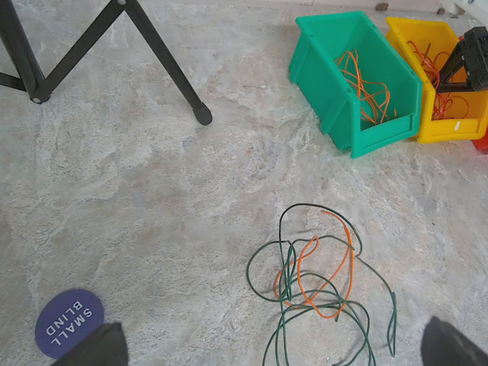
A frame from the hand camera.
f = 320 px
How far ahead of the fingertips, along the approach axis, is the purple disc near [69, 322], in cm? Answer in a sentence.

The axial distance from the jaws to the purple disc near [69, 322] is 10.7 cm.

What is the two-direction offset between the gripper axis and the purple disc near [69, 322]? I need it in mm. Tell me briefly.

Move the gripper 164 mm left and 140 mm down.

